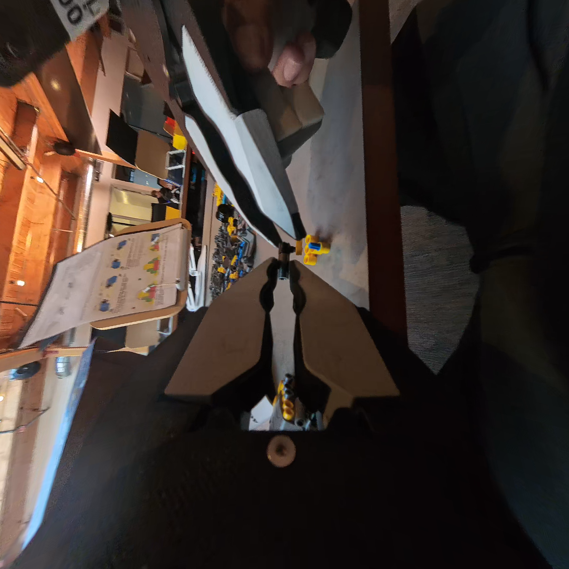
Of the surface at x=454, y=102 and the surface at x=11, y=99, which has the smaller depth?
the surface at x=454, y=102
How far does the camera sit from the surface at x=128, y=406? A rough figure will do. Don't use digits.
six centimetres
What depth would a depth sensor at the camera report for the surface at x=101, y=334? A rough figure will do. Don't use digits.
one hundred sixty-three centimetres
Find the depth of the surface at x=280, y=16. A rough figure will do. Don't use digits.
thirteen centimetres
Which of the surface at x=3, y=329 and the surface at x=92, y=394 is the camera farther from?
the surface at x=3, y=329
